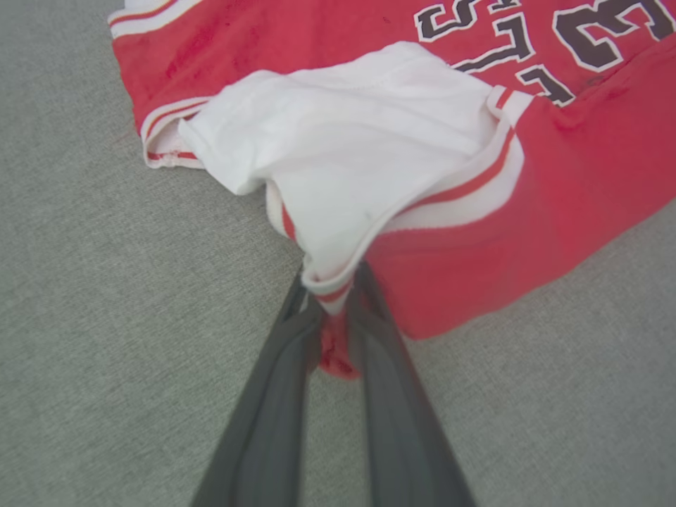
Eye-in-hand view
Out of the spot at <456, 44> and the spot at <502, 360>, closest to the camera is the spot at <502, 360>.
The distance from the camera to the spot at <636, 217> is 159 mm.
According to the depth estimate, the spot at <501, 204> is 143 mm from the camera.
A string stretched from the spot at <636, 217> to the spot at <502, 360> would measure 98 mm.
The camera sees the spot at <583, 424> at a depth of 154 mm.
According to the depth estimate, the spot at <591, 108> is 167 mm from the camera.
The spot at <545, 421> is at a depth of 153 mm.
